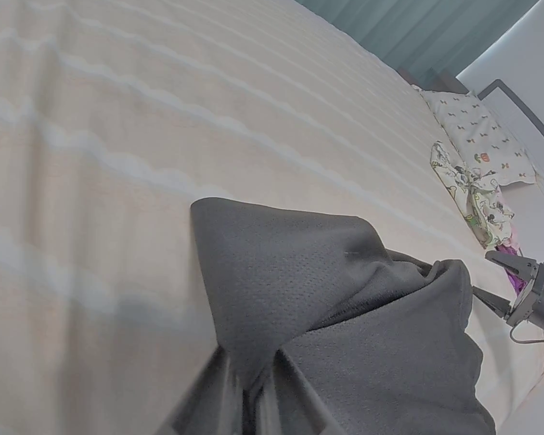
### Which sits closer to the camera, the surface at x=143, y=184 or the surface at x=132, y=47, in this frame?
surface at x=143, y=184

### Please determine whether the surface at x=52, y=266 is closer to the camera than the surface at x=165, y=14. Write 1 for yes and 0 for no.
1

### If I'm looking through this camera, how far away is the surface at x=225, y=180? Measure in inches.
7

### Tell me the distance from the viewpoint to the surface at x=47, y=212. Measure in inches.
4

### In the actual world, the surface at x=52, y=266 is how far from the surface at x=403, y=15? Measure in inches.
72

